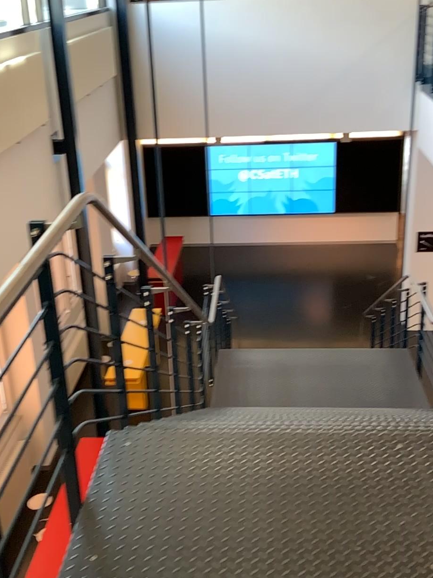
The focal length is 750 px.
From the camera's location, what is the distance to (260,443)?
9.10 feet

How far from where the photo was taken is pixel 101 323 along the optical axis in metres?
3.25

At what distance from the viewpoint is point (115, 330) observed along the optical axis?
3.44m

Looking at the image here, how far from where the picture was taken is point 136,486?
2.55 metres

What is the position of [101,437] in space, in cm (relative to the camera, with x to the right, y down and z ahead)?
(-45, 58, 299)

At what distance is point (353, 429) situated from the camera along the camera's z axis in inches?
114

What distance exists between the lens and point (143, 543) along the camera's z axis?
2.30 meters

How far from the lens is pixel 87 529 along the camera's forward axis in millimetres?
2378

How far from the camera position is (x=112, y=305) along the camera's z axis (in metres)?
3.37

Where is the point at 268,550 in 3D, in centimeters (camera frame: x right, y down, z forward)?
(15, 77, 226)

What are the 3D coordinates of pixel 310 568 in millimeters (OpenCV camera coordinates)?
(269, 799, 2186)

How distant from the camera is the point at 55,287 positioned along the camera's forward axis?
2465 millimetres
